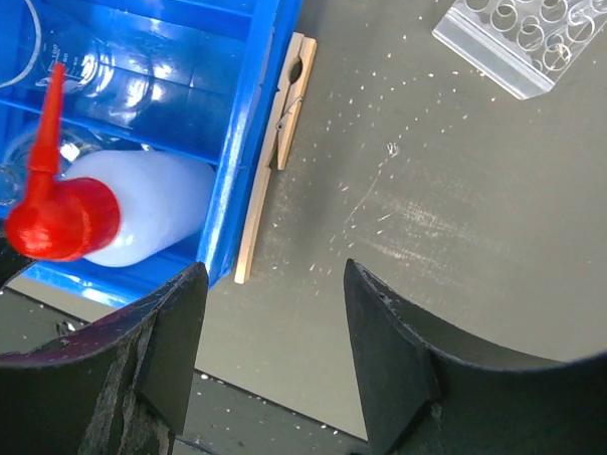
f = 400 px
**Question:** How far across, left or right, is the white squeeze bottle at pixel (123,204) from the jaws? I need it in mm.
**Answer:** left 70 millimetres

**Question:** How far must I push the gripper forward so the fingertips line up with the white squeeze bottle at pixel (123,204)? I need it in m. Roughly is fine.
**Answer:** approximately 0.04 metres

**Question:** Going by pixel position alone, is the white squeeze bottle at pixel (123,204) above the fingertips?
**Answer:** yes

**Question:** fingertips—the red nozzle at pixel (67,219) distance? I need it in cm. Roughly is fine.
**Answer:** approximately 8 centimetres

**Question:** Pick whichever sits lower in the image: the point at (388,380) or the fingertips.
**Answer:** the point at (388,380)

